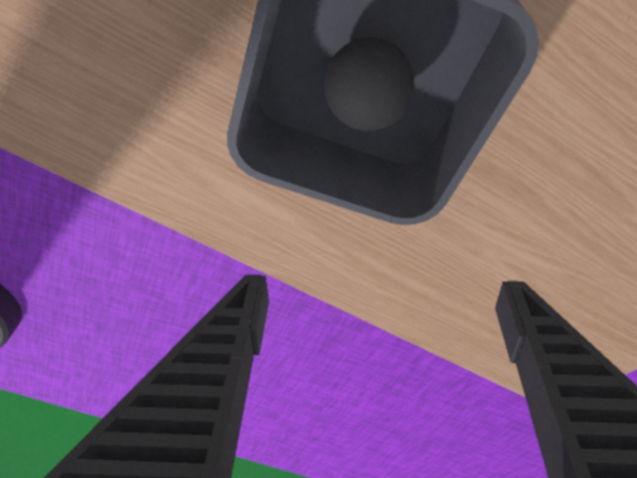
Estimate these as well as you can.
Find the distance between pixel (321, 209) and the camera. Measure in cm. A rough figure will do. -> I'd estimate 32 cm.
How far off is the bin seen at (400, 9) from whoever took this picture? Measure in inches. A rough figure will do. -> Maybe 9 in.
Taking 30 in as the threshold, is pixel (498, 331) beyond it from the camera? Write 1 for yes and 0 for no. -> 0
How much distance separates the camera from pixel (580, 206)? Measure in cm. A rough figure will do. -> Estimated at 30 cm.
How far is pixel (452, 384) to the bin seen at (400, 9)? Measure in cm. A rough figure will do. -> It comes to 32 cm.
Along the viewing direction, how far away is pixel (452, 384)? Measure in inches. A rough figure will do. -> About 17 in from the camera.
